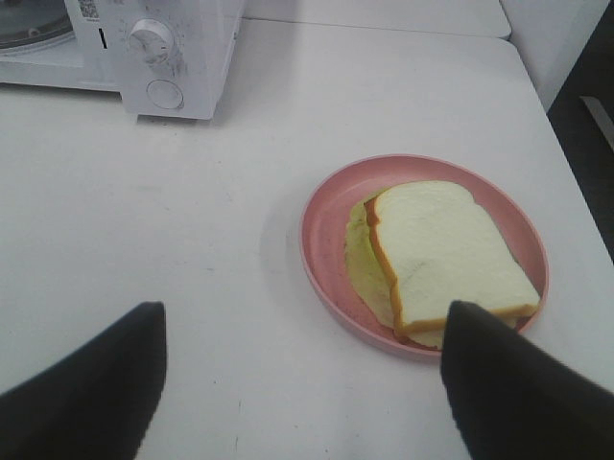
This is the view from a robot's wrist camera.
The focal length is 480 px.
Input: For this image, determine the depth of the sandwich @ (443, 251). In cm, please. Tell me briefly.
Output: It's about 37.6cm away.
Input: For this image, determine the depth of the spot at (424, 287). In cm, please. Tell me briefly.
Output: It's about 35.6cm away.
Input: For this image, determine the depth of the round pink plate @ (325, 225). In cm, please. Tell me briefly.
Output: It's about 44.1cm away.
Input: For this image, determine the depth of the spot at (130, 122). In cm, please. Tell me briefly.
Output: It's about 53.2cm away.
Input: For this image, determine the depth of the spot at (111, 170). In cm, please. Tell me briefly.
Output: It's about 48.4cm away.
Input: For this image, determine the depth of the spot at (535, 341). In cm, please. Tell me briefly.
Output: It's about 38.9cm away.
